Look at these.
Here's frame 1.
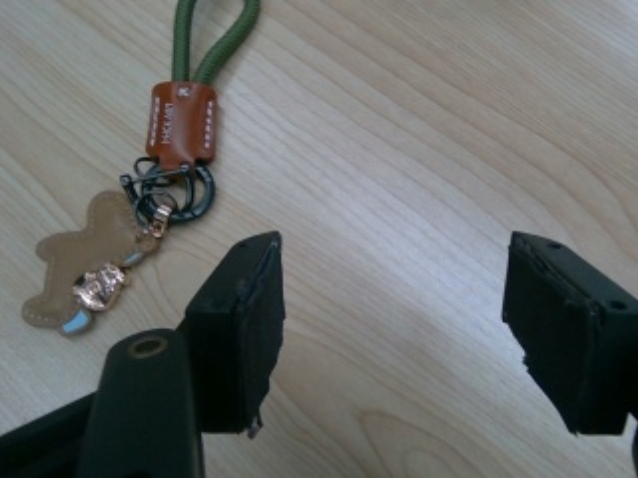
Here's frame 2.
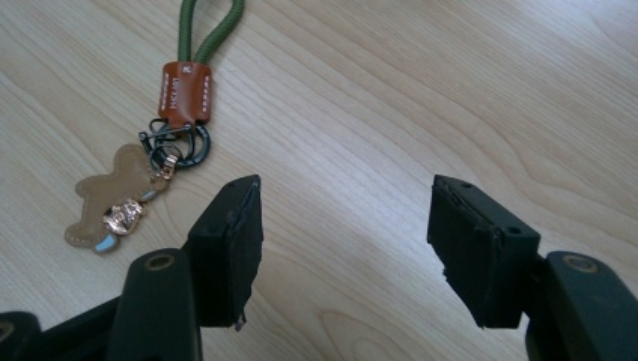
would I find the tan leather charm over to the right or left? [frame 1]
left
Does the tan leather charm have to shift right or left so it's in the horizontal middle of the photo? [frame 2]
right
